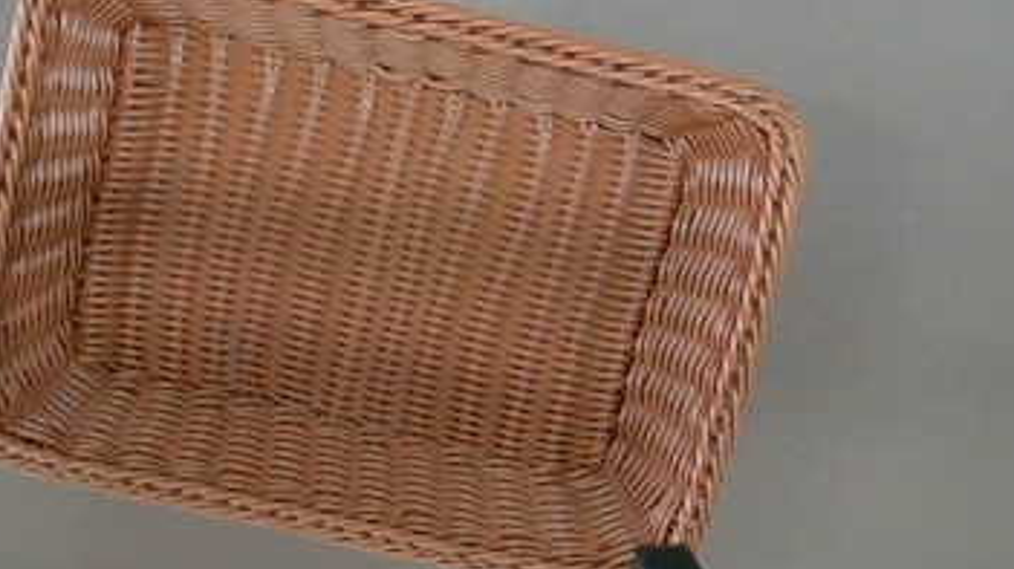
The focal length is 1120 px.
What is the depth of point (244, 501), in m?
0.501
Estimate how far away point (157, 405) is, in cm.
54.0
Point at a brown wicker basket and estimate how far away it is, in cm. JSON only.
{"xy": [388, 272], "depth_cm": 54.4}
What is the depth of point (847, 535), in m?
0.571
